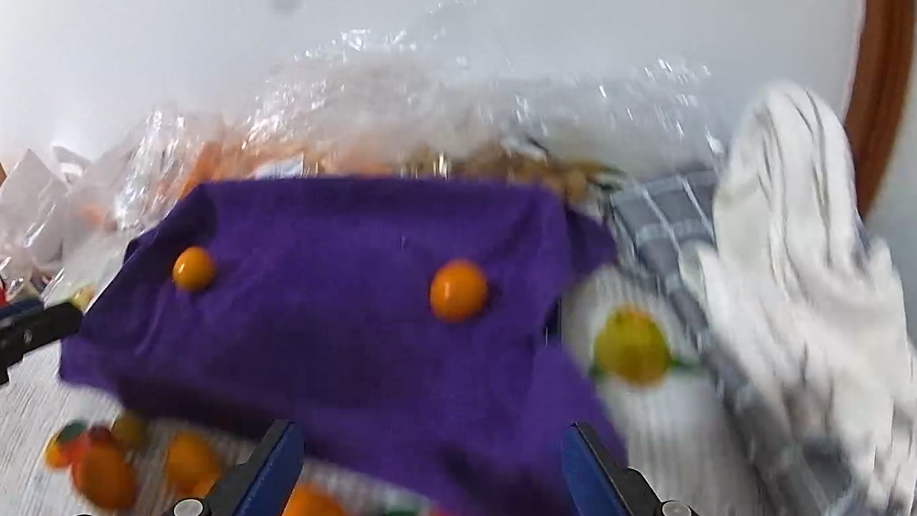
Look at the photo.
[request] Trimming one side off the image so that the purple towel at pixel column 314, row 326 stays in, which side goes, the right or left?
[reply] Right
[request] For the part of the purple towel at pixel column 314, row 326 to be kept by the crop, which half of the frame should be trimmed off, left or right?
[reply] Right
